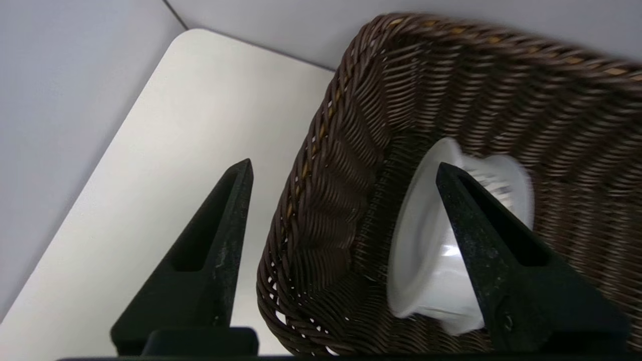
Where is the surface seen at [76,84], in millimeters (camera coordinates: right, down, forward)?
(-209, -84, 275)

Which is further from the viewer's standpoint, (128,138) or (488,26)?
(128,138)

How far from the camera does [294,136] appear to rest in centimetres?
29.7

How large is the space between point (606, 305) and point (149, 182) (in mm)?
327

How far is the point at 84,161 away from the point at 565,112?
39.4 centimetres

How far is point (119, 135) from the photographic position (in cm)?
32.3

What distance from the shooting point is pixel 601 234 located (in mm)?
232

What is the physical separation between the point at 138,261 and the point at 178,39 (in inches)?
9.18

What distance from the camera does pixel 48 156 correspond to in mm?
275

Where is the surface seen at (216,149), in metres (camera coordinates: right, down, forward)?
(-0.098, -0.031, 0.305)

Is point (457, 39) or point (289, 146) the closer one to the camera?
point (457, 39)

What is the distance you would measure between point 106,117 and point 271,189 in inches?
7.12

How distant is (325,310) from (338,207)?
0.063 metres

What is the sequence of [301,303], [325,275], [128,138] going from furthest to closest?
[128,138]
[325,275]
[301,303]

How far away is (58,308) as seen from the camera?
0.284 meters

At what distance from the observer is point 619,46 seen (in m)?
0.163

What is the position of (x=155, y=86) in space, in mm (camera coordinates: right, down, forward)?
(-171, -100, 333)

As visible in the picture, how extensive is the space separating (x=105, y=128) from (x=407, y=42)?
293mm

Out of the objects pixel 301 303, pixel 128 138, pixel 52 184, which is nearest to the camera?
pixel 301 303

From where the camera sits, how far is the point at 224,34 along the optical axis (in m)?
0.339

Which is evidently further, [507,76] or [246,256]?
[246,256]

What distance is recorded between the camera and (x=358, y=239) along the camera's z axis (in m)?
0.252

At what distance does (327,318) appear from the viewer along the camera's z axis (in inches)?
6.92
